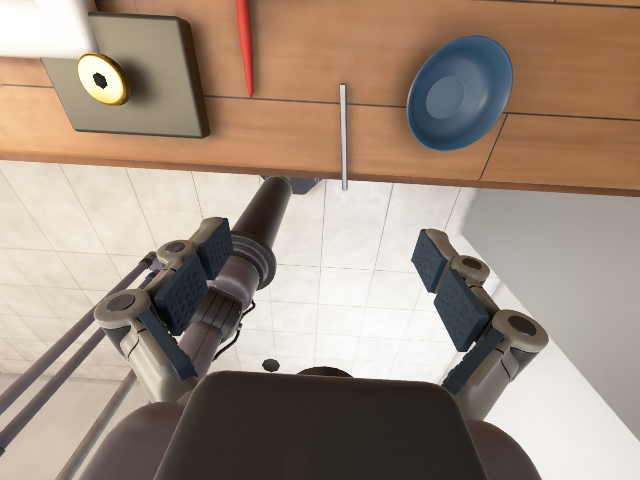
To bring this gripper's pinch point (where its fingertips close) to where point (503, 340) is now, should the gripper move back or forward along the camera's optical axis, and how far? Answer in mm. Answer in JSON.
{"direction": "back", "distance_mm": 62}

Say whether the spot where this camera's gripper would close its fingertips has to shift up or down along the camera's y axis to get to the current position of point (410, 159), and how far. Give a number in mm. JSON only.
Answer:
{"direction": "up", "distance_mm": 133}

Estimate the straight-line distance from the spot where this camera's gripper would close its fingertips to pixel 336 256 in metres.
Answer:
1.517

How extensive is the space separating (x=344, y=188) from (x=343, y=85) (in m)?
0.152

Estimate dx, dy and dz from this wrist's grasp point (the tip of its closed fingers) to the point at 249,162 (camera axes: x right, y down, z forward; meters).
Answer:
(-0.122, -0.132, 0.272)

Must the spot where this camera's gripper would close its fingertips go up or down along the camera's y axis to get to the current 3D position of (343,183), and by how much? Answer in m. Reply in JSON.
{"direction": "up", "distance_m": 0.097}

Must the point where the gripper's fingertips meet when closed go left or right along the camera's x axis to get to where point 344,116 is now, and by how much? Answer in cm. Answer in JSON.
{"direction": "right", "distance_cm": 3.5}

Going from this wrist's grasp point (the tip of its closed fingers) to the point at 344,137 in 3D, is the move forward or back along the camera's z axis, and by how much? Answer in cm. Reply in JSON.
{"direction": "forward", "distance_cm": 23.7}

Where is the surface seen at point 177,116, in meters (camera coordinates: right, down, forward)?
(-0.205, -0.178, 0.348)

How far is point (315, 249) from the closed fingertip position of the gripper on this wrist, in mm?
1485

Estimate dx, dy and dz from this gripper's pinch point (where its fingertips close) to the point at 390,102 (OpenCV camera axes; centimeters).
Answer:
(10.2, -20.2, 21.5)

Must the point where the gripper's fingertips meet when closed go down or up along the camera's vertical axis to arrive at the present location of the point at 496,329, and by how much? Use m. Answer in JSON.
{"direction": "down", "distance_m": 0.030}

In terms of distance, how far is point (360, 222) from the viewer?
4.914 feet

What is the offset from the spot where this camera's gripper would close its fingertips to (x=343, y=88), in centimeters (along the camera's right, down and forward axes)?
(3.1, -21.4, 20.1)

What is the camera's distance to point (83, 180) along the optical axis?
1.416 metres

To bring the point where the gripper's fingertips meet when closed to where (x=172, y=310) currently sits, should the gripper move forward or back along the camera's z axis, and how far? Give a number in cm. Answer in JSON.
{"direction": "back", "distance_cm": 5.1}

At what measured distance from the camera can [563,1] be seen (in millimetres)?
291

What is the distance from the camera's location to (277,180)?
2.863ft
